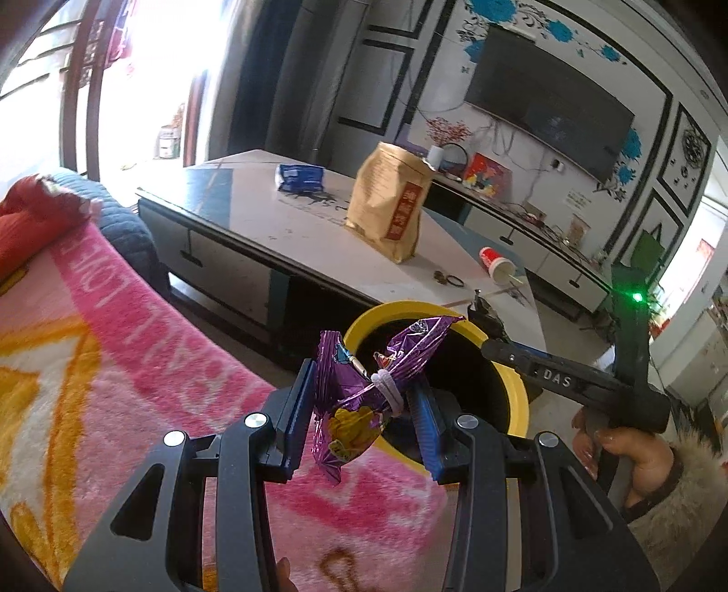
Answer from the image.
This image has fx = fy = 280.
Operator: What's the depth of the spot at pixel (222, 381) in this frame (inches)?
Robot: Approximately 7.6 in.
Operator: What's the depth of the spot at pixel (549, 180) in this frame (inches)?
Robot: Approximately 64.2 in.
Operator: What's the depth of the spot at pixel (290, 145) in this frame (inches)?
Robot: Approximately 72.7 in.
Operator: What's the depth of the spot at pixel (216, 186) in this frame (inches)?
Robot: Approximately 29.7 in.
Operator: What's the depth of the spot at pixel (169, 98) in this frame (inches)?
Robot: Approximately 61.4 in.
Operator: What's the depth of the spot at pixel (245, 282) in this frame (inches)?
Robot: Approximately 26.3 in.
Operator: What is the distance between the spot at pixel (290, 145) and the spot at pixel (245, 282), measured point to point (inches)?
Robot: Approximately 64.9 in.
